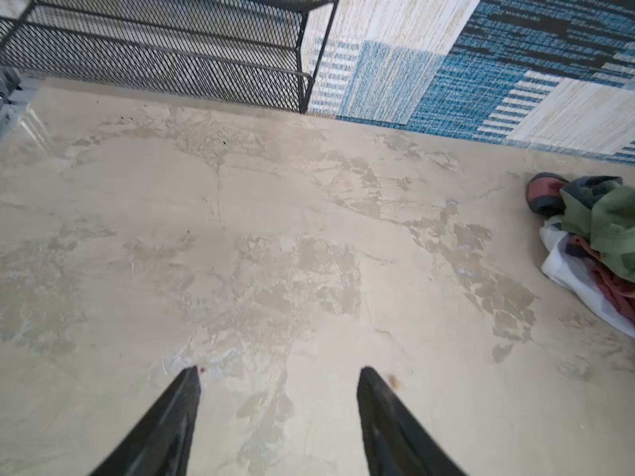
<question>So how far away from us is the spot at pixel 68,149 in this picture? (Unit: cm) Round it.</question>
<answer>It's about 28 cm away.</answer>
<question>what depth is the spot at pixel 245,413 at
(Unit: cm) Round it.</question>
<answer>22 cm, roughly.</answer>
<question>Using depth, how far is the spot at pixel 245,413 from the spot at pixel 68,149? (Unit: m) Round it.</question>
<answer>Close to 0.34 m.</answer>
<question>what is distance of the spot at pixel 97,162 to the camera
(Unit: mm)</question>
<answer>281 mm.</answer>
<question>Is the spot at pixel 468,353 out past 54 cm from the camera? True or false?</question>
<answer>false</answer>
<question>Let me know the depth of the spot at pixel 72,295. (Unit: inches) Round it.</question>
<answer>Depth: 8 in.</answer>
